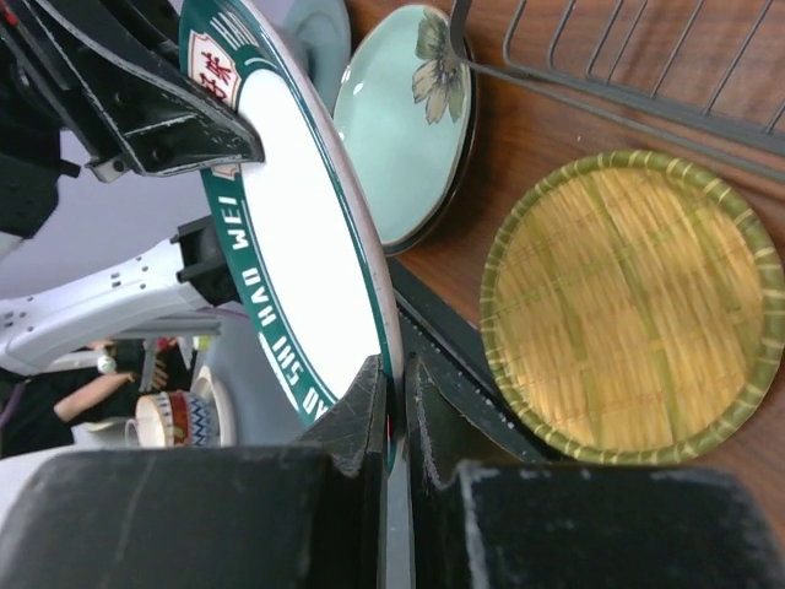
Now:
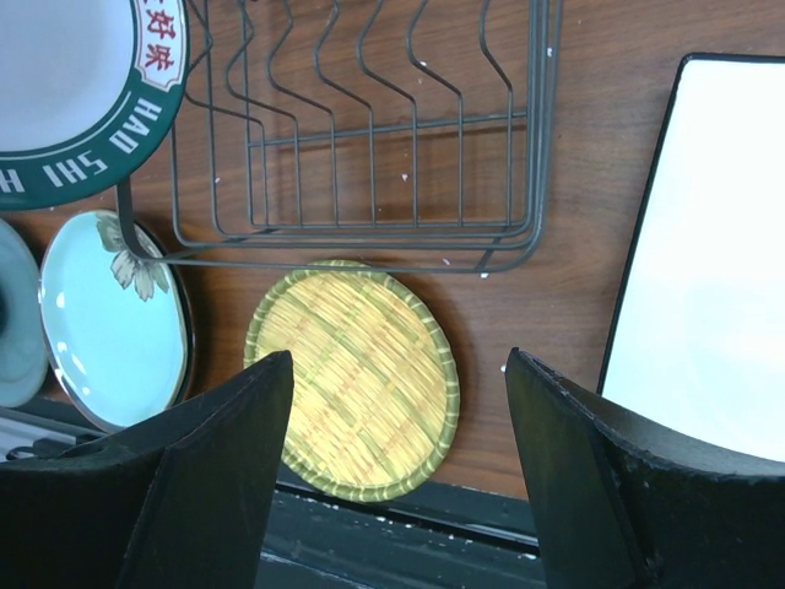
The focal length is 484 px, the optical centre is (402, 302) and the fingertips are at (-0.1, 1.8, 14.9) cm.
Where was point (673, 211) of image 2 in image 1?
out of view
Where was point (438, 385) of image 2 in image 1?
[728, 379]
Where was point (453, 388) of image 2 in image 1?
[754, 397]
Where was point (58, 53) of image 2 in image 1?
out of view
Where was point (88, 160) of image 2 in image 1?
out of view
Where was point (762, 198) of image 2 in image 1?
out of view
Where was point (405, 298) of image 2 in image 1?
[757, 251]
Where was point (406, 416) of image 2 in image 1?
[655, 388]
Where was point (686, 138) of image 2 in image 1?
out of view
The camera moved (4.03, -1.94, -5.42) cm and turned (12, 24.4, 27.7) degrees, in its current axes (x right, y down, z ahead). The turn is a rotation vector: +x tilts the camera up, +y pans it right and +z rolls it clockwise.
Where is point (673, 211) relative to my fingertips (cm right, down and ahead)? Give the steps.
Match in image 1: out of view, so can't triangulate
Estimated depth: about 23.7 cm
Right of the camera: about 13.5 cm
Down from the camera: about -4.5 cm
Offset = (right, down, depth) - fingertips = (13.5, -4.5, 23.7) - (-0.1, 1.8, 14.9) = (13.6, -6.3, 8.8) cm
Between the fingers? no
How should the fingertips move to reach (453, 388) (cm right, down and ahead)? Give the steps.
Match in image 1: (754, 397)
Lens distortion: small
With the camera's turn undone = (754, 397) rotated by (-12, -24.4, -27.7) degrees = (537, 370)
Disparity in x = 537 - 453 = 84 px
Pixels from centre = 537 - 402 = 135 px
Depth = (focal length * move right - pixels from centre * move ahead) / disparity = (484 * 4.03 - 135 * (-5.42)) / 84 = (1950.52 - (-731.7)) / 84 = 2682.22 / 84 = 31.9 cm
Right of the camera = (x - centre x) * depth / focal length = (453 - 402) * 31.9 / 484 = 3.4 cm
Down from the camera = (y - centre y) * depth / focal length = (388 - 302) * 31.9 / 484 = 5.7 cm
Offset = (right, down, depth) - fingertips = (3.4, 5.7, 31.9) - (-0.1, 1.8, 14.9) = (3.5, 3.9, 17.0) cm
Between the fingers? no
